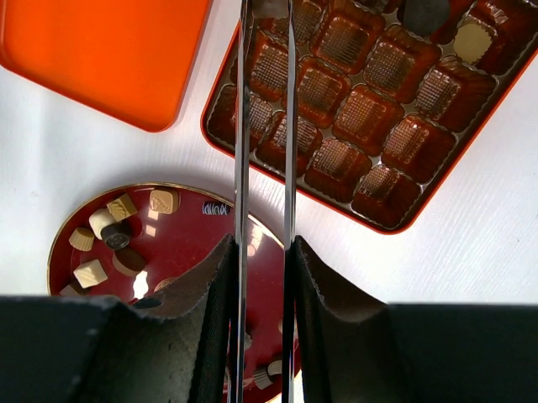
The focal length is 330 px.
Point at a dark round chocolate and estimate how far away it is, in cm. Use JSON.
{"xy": [114, 234], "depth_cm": 33.1}
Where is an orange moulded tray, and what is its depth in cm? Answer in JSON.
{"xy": [118, 56], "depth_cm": 29.6}
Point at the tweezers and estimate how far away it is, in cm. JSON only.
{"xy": [236, 379], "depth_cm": 12.3}
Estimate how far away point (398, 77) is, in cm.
26.6
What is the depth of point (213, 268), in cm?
10.1
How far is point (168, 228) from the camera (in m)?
0.345
